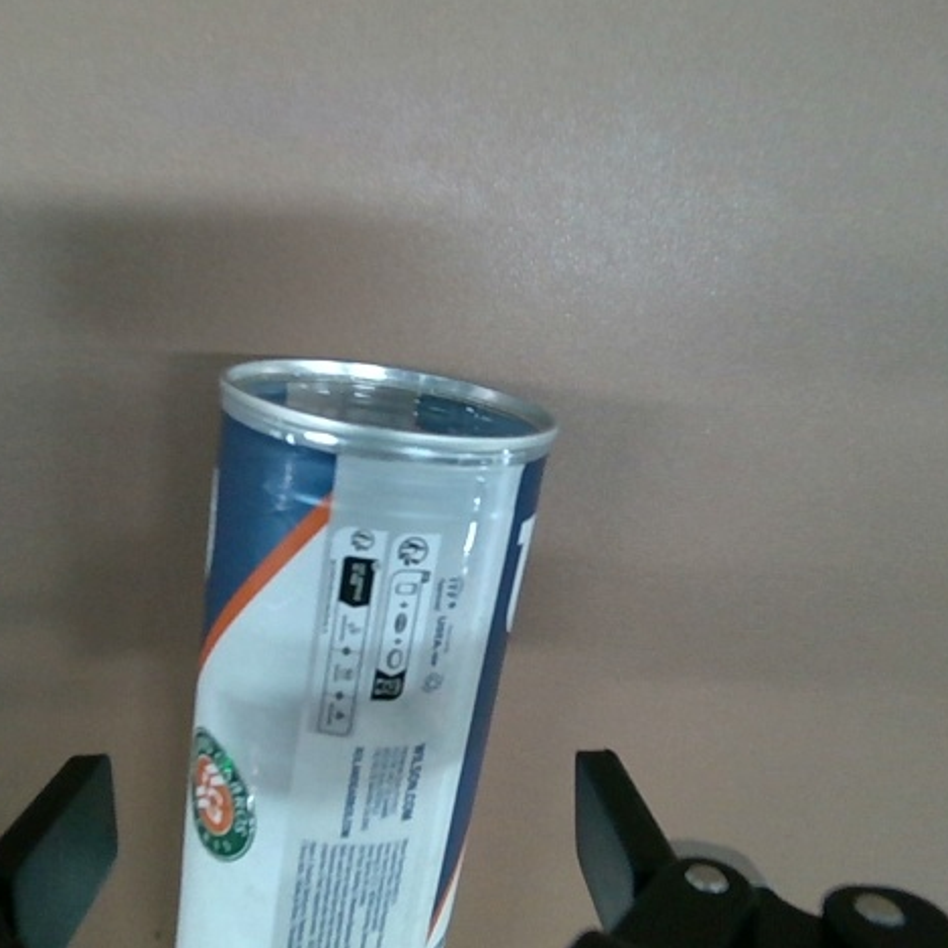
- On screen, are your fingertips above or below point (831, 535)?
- Below.
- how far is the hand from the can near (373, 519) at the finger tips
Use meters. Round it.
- Approximately 0.06m.
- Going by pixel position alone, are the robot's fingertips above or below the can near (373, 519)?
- Below.
